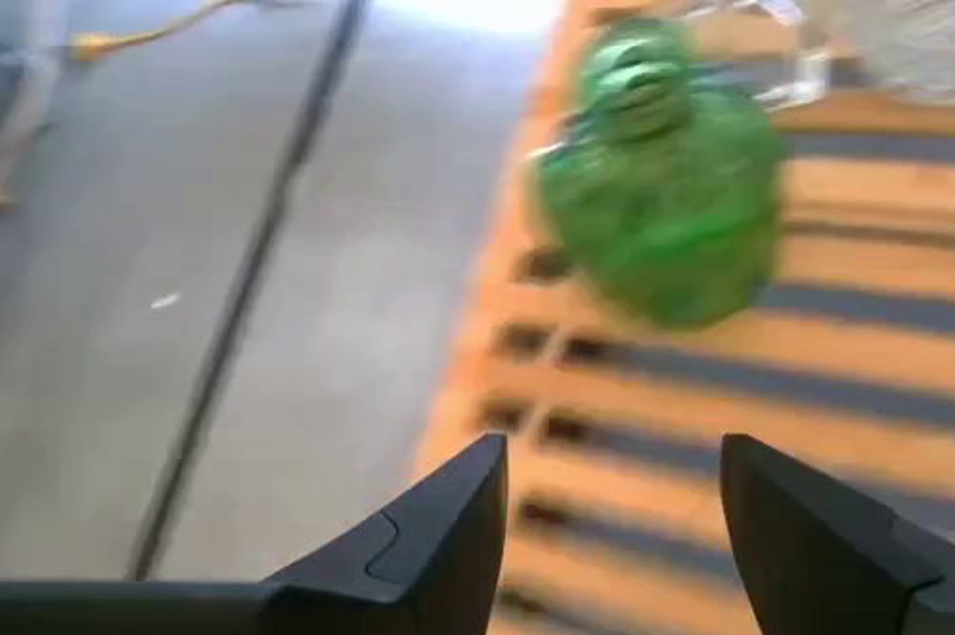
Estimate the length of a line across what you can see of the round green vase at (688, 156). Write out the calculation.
Physical size: about 6.2 cm
Edges: (580, 268), (750, 92)
Size in the image = sqrt((750 - 580)^2 + (268 - 92)^2) = 245 px
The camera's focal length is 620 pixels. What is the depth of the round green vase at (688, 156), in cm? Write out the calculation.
Depth = focal length * physical size / size in the image = 620 * 6.2 / 245 = 15.7 cm
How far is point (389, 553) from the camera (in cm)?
6.3
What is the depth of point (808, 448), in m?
0.169
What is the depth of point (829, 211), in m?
0.188
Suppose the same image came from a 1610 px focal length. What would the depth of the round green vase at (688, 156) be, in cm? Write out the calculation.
Depth = focal length * physical size / size in the image = 1610 * 6.2 / 245 = 40.7 cm
